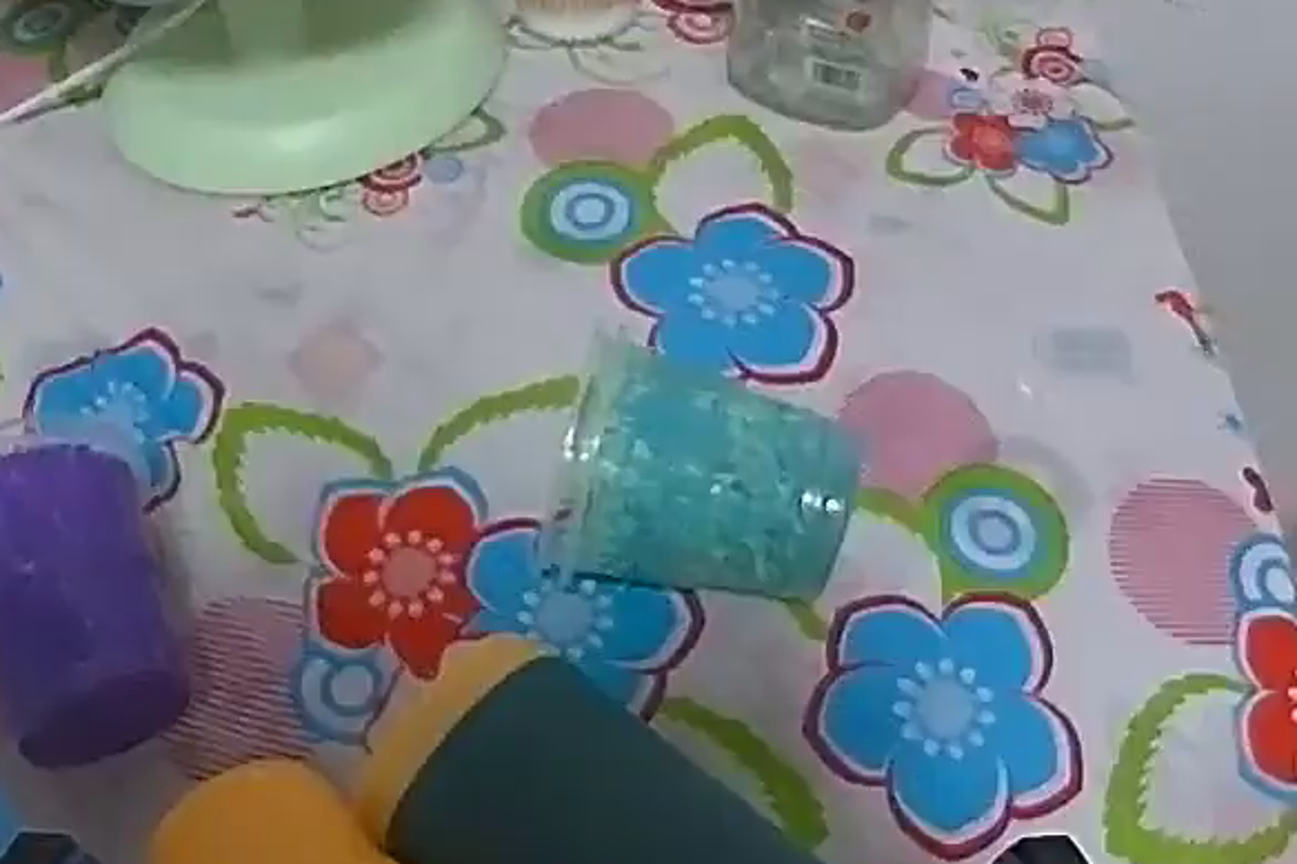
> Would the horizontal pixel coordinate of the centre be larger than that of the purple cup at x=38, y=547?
Yes
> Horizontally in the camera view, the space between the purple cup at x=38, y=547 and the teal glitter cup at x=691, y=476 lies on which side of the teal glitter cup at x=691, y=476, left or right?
Left
